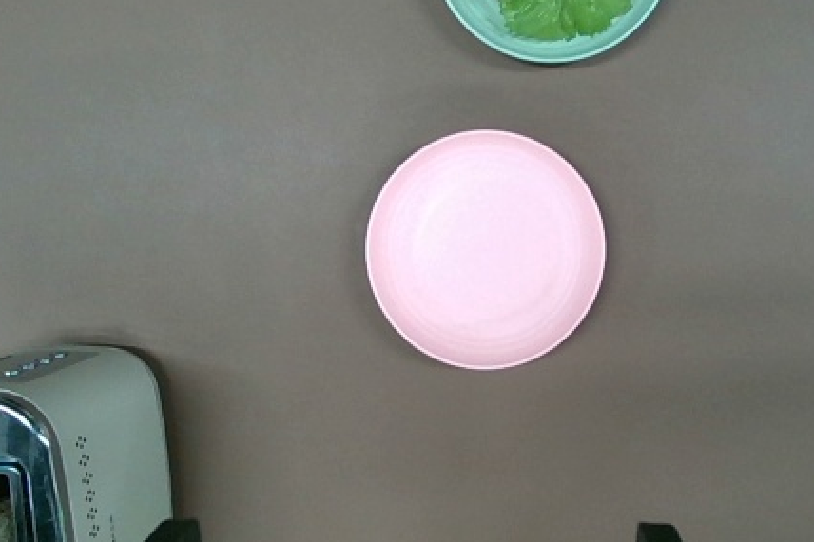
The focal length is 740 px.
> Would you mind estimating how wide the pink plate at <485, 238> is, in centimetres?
The pink plate at <485, 238>: about 20.1 cm.
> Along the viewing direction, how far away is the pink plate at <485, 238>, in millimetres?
It's roughly 635 mm from the lens.
